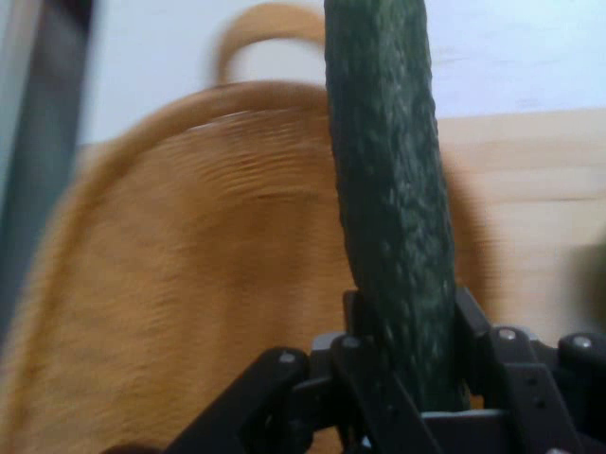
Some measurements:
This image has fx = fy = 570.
The cucumber near (388, 189) and pixel (126, 235) differ in depth, and the closer of them is the cucumber near (388, 189).
The photo places pixel (224, 114) at a depth of 39.4cm.
The estimated distance from pixel (188, 249) to the cucumber near (388, 189) is 26.2cm.
Seen from the camera, pixel (63, 390) lies at a depth of 34.0cm.
Measured from the camera, pixel (401, 325) is 15.1cm away.
The estimated depth of pixel (155, 203) from the camera is 38.6cm.
As far as I can tell, pixel (188, 249) is 39.1cm from the camera.
Pixel (401, 325) and pixel (568, 273) sit about 26.3cm from each other.
